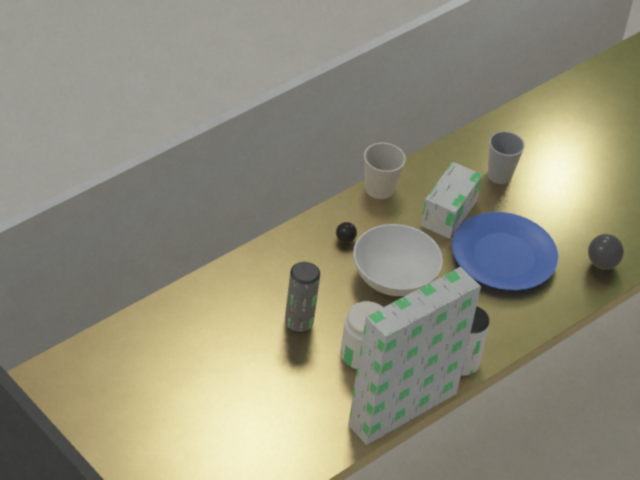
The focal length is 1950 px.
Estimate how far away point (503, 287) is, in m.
3.56
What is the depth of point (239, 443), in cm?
327.8
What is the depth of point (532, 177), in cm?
379.3
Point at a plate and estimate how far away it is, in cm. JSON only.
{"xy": [505, 250], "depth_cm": 364.4}
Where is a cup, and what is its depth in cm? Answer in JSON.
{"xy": [382, 169], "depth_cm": 373.2}
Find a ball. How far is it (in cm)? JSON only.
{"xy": [346, 232], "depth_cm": 359.5}
